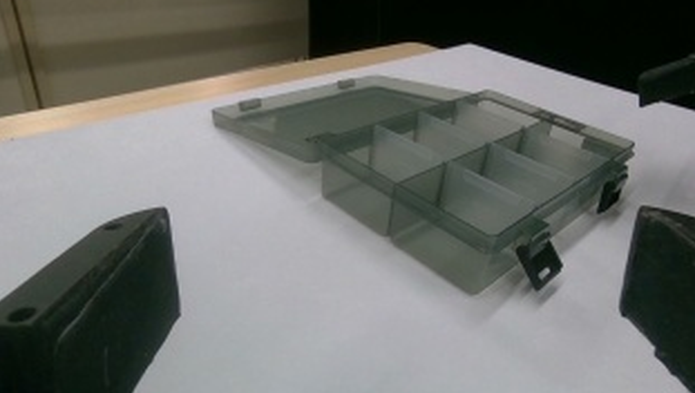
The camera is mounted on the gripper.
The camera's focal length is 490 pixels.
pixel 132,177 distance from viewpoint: 32.6 centimeters
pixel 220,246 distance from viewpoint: 27.5 centimeters
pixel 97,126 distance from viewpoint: 38.7 centimeters
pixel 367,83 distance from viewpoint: 52.3 centimeters
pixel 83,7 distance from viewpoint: 137.0 centimeters
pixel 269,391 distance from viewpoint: 19.9 centimeters
